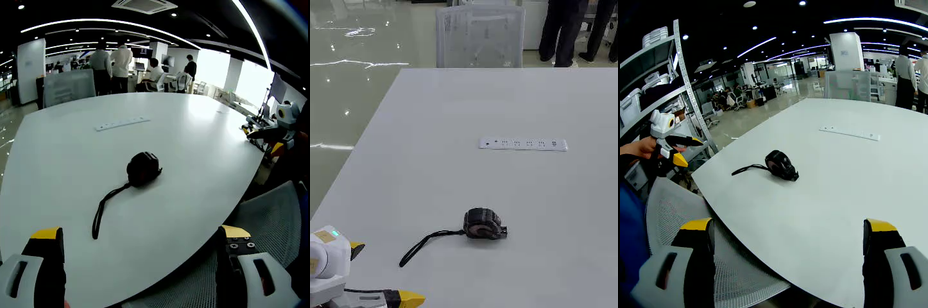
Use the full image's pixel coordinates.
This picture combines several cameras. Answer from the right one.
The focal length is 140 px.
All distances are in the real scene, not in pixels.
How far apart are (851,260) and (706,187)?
554 millimetres

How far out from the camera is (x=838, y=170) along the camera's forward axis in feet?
1.285

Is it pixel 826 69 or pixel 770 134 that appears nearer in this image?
pixel 770 134

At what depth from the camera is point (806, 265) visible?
20.3 centimetres

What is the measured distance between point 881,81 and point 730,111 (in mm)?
5110

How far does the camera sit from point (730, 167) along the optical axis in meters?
0.575

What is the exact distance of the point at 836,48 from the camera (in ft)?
12.563

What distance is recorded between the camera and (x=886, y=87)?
185.1cm

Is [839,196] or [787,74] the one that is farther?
[787,74]

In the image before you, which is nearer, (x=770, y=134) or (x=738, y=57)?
(x=770, y=134)

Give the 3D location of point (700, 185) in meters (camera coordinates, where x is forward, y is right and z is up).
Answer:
(0.534, -0.329, -0.135)

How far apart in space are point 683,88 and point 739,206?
40.85 inches

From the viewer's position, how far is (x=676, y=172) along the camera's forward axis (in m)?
0.942

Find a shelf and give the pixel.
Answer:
(670, 95)

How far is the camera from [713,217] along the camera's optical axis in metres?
0.387

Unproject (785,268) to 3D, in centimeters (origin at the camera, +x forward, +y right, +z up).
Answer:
(20.8, 1.9, -23.7)

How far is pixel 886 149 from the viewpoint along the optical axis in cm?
38.7

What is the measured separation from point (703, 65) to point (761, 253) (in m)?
6.186
